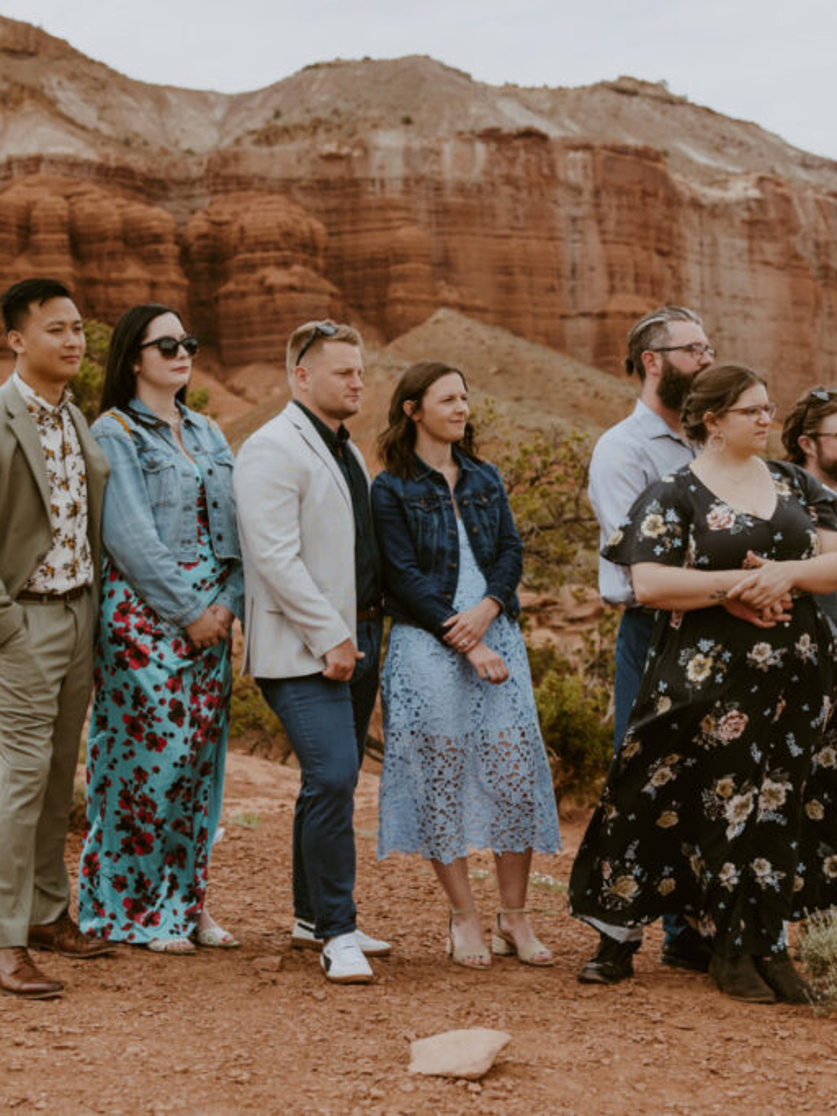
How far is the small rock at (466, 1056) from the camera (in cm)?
405.1
